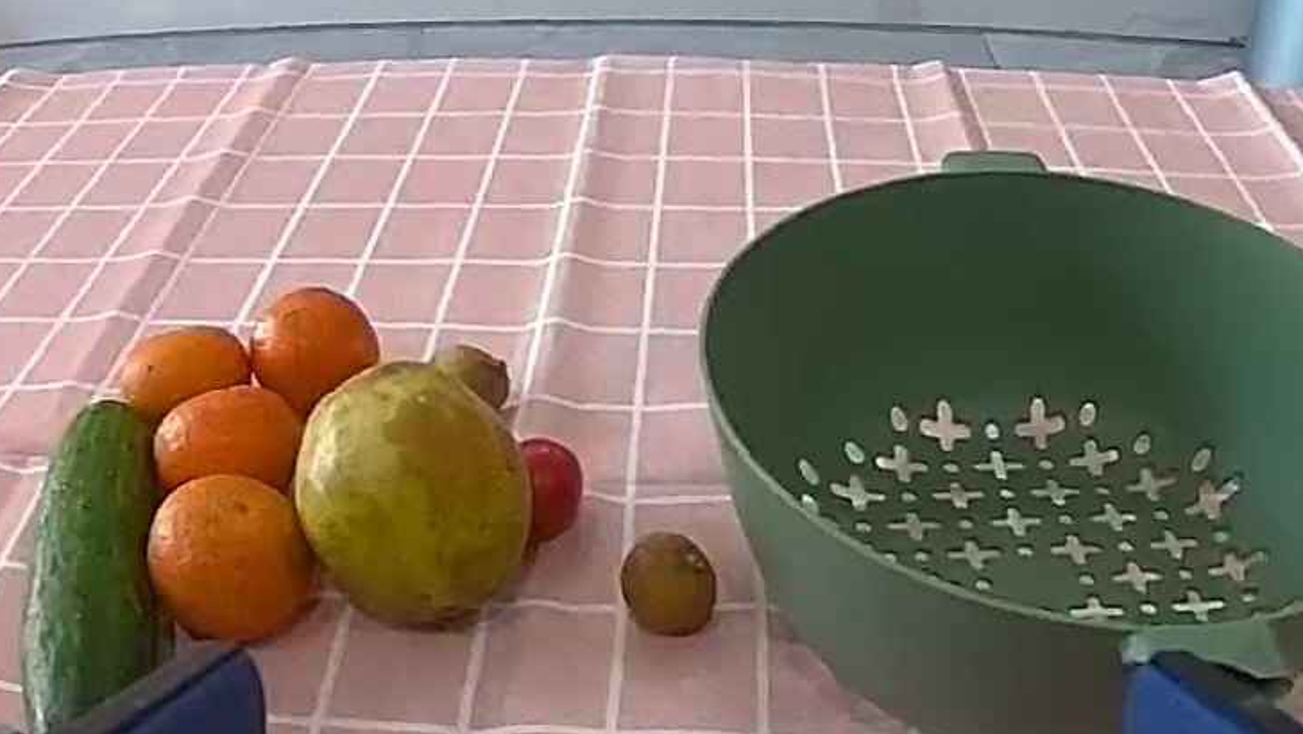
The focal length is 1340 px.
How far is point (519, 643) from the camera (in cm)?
34.5
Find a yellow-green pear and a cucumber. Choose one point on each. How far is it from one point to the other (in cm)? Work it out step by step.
Yellow-green pear: pixel (412, 495), depth ≈ 32.1 cm
Cucumber: pixel (93, 566), depth ≈ 31.9 cm
Difference in the image plane ≈ 9.0 cm
Depth difference = 32.1 - 31.9 = 0.2 cm
Straight-line distance = √(difference in the image plane² + depth difference²) = √(9.0² + 0.2²) = 9.0 cm
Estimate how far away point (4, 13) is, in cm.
178.5
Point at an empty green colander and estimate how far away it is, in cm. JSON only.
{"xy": [1071, 459], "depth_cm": 40.7}
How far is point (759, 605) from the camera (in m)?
0.357
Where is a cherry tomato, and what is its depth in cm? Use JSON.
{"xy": [552, 486], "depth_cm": 37.2}
